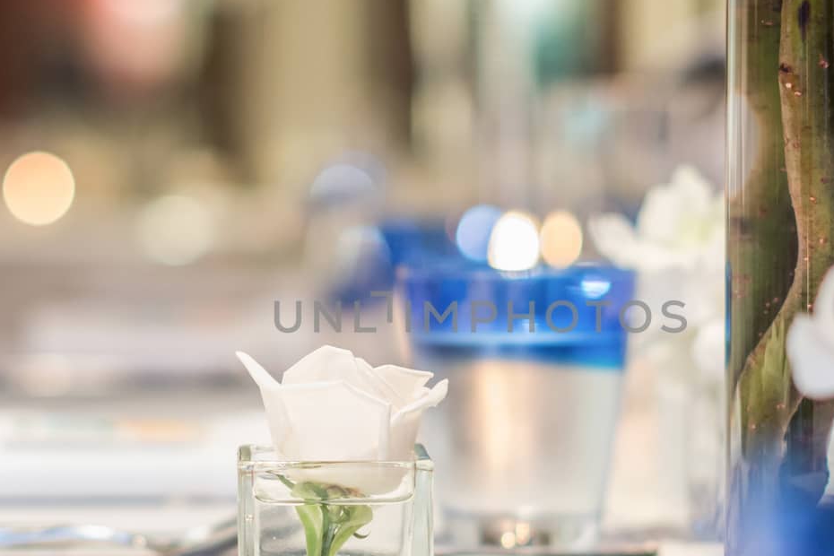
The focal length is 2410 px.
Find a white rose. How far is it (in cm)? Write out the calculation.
Pixel: (344, 407)
Edge pixels: (264, 403), (438, 404)
Size in the image = sqrt((438 - 264)^2 + (404 - 403)^2) = 174 px
Real size: about 5.3 cm
Depth = focal length * real size / size in the image = 2410 * 5.3 / 174 = 73.4 cm
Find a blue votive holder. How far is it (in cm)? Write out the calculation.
Pixel: (521, 395)
Edge pixels: (512, 275), (532, 548)
Size in the image = sqrt((532 - 512)^2 + (548 - 275)^2) = 274 px
Real size: about 10.0 cm
Depth = focal length * real size / size in the image = 2410 * 10.0 / 274 = 88.0 cm
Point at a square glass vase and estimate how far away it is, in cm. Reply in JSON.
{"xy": [334, 548], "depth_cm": 74.2}
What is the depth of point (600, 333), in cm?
87.3
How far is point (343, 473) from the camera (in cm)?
73.3
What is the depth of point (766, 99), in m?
0.73
